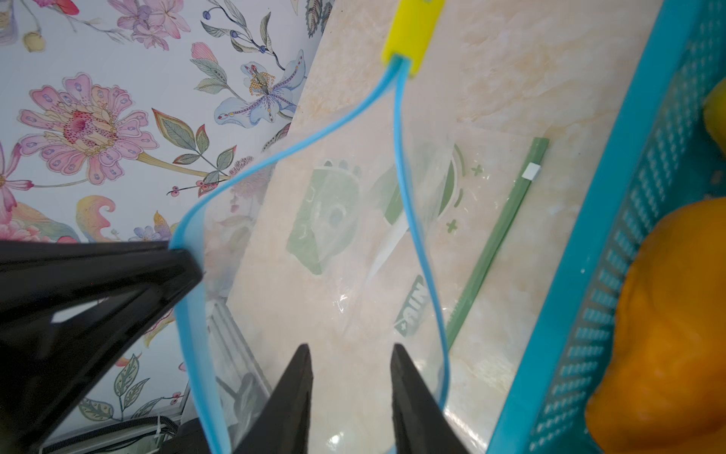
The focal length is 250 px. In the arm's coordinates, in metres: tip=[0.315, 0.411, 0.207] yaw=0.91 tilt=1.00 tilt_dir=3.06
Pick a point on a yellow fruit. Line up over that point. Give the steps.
Yellow fruit: at (656, 405)
Spot straight below the gripper: (491, 332)
Error right in the image ≈ 0.088 m
Error up in the image ≈ -0.027 m
Image right, in the arm's axes = (cos(yaw), sin(yaw)) = (cos(0.91), sin(0.91)) = (0.614, 0.790)
Image up, in the arm's axes = (-sin(yaw), cos(yaw)) = (-0.790, 0.614)
Move = error right × image right + error up × image up = 0.088 × (0.614, 0.790) + (-0.027) × (-0.790, 0.614) = (0.075, 0.053) m
Goal = tip + move = (0.315, 0.411) + (0.075, 0.053) = (0.390, 0.464) m
Distance to move = √(0.075² + 0.053²) = 0.092 m
Already lined up (within 0.02 m)? 0.092 ≥ 0.02, so no
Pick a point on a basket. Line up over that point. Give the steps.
Basket: at (573, 344)
Spot straight below the gripper: (491, 332)
Error right in the image ≈ 0.061 m
Error up in the image ≈ 0.002 m
Image right, in the arm's axes = (cos(yaw), sin(yaw)) = (cos(0.91), sin(0.91)) = (0.614, 0.790)
Image up, in the arm's axes = (-sin(yaw), cos(yaw)) = (-0.790, 0.614)
Move = error right × image right + error up × image up = 0.061 × (0.614, 0.790) + 0.002 × (-0.790, 0.614) = (0.036, 0.049) m
Goal = tip + move = (0.315, 0.411) + (0.036, 0.049) = (0.351, 0.460) m
Distance to move = √(0.036² + 0.049²) = 0.061 m
Already lined up (within 0.02 m)? 0.061 ≥ 0.02, so no
